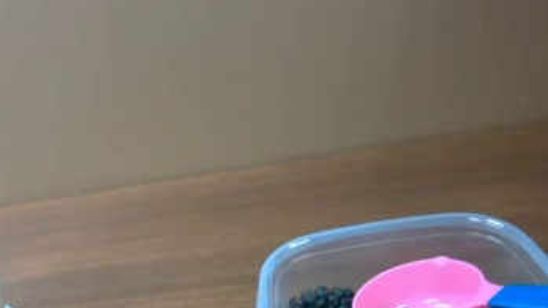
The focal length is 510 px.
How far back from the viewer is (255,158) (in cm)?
63.6

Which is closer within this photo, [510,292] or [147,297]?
[510,292]

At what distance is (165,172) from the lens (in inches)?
25.21

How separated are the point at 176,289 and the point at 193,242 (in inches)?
2.84

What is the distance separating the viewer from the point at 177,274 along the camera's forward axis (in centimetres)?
44.8

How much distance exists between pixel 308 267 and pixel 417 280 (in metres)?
0.07

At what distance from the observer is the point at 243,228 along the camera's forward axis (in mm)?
503

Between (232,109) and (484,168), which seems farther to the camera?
(232,109)

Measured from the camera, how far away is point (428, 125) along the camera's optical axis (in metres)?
0.63

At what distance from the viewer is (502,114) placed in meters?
0.62

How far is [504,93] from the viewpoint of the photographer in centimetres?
61.3

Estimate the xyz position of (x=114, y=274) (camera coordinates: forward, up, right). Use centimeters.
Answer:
(46.3, -11.1, -14.8)

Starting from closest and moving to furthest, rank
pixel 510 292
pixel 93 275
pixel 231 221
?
pixel 510 292
pixel 93 275
pixel 231 221

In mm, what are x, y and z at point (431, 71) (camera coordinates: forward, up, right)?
(600, 93, 179)

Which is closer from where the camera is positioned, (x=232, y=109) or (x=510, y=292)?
(x=510, y=292)

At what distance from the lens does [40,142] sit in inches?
24.38

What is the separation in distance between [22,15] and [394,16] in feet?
1.34

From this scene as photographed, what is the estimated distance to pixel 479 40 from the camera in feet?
1.92

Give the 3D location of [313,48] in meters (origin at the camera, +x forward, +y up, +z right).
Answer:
(0.584, 0.118, 0.044)

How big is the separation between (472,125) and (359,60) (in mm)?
162

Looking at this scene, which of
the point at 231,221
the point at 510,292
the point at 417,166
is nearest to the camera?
the point at 510,292

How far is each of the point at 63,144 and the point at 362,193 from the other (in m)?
0.36

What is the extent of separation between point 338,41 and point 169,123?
21.9cm
